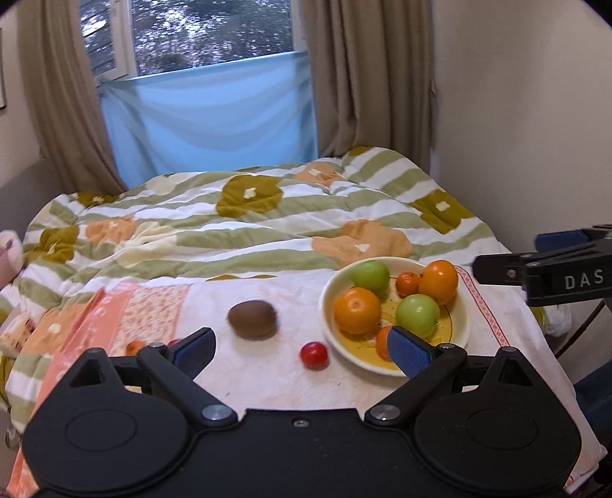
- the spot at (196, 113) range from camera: 128.5 centimeters
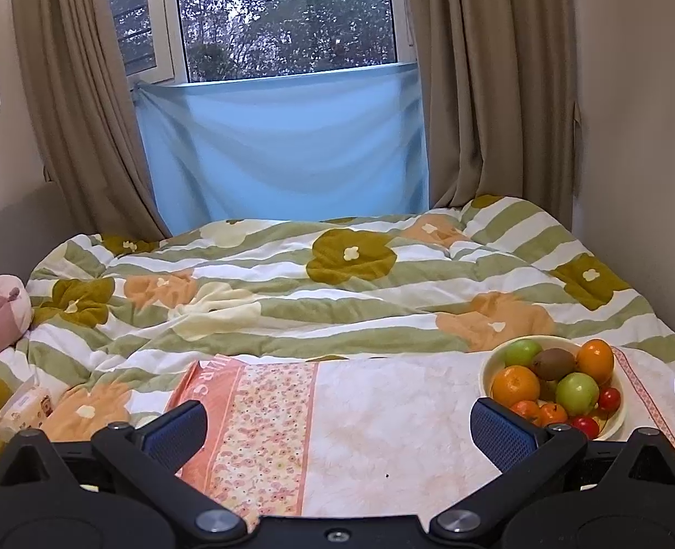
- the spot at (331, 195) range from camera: 168.8 centimeters
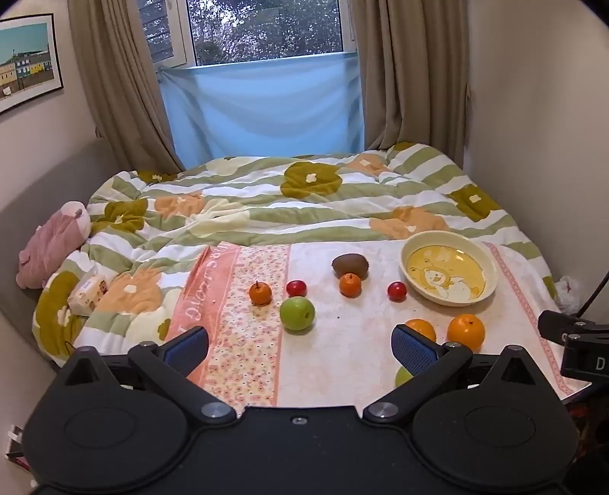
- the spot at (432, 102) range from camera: 124.8 centimeters
